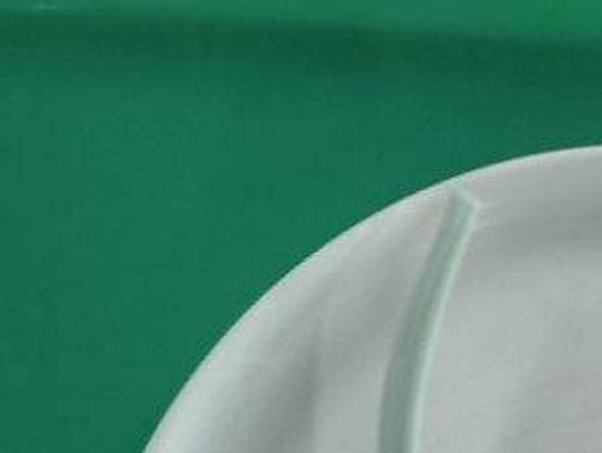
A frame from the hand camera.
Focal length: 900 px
From where the picture was taken, pixel (437, 391) is about 16.1 centimetres away.
The z-distance from the camera to pixel (583, 424) is 16.1 centimetres.
Between pixel (437, 391) and pixel (150, 199), the distance is 6.4 centimetres.
Pixel (150, 199) lies at roughly 17.3 centimetres from the camera.
The 3D distance between pixel (583, 424) and pixel (86, 329) comes to 9.3 centimetres.
